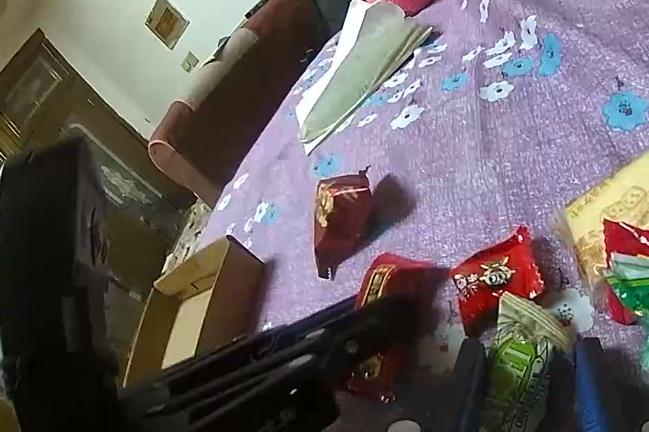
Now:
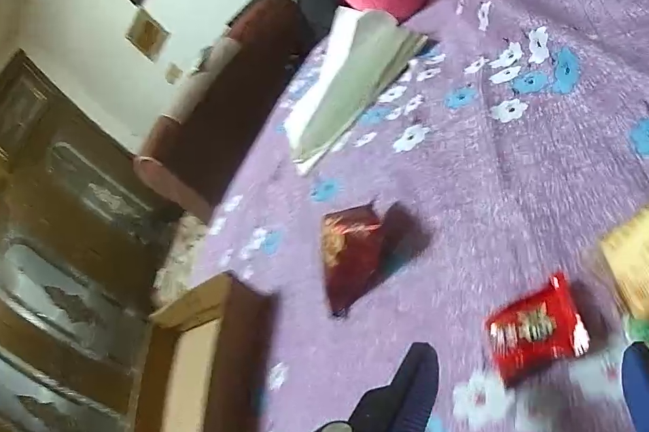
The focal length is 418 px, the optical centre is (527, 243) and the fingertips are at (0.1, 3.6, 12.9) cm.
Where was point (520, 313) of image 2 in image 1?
[484, 264]
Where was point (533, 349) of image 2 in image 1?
[491, 294]
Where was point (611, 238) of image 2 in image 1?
[575, 205]
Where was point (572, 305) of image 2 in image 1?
[532, 256]
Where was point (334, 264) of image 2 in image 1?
[323, 226]
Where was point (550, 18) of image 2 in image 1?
[541, 8]
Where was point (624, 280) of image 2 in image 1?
[582, 243]
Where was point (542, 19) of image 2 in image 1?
[533, 8]
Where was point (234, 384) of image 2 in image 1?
[225, 344]
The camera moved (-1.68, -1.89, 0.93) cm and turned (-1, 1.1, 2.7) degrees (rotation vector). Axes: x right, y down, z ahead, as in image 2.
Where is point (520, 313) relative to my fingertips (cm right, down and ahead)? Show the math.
Same point in image 1: (484, 264)
Lens distortion: small
With the camera's turn undone = (484, 264) rotated by (1, -1.1, -2.7) degrees = (477, 259)
Disparity in y = 259 − 313 = -54 px
Pixels from centre = 259 − 243 = 16 px
Depth = (focal length × move down − pixels from centre × move ahead) / disparity = (418 × (-1.89) − 16 × 0.93) / (-54) = (-790.02 − 14.88) / (-54) = -804.9 / (-54) = 14.9 cm
Right of the camera = (x − centre x) × depth / focal length = (520 − 527) × 14.9 / 418 = -0.2 cm
Down from the camera = (y − centre y) × depth / focal length = (313 − 243) × 14.9 / 418 = 2.5 cm
From the fingertips = (right, down, depth) − fingertips = (-0.2, 2.5, 14.9) − (0.1, 3.6, 12.9) = (-0.3, -1.1, 2.0) cm
If I closed now, would that point be between the fingertips? no
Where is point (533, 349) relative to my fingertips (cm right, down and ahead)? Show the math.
Same point in image 1: (491, 294)
Lens distortion: small
With the camera's turn undone = (491, 294) rotated by (1, -1.1, -2.7) degrees = (485, 289)
Disparity in y = 289 − 349 = -60 px
Pixels from centre = 289 − 243 = 46 px
Depth = (focal length × move down − pixels from centre × move ahead) / disparity = (418 × (-1.89) − 46 × 0.93) / (-60) = (-790.02 − 42.78) / (-60) = -832.8 / (-60) = 13.9 cm
Right of the camera = (x − centre x) × depth / focal length = (533 − 527) × 13.9 / 418 = 0.2 cm
Down from the camera = (y − centre y) × depth / focal length = (349 − 243) × 13.9 / 418 = 3.5 cm
From the fingertips = (right, down, depth) − fingertips = (0.2, 3.5, 13.9) − (0.1, 3.6, 12.9) = (0.1, -0.1, 1.0) cm
If I closed now, would that point be between the fingertips? maybe
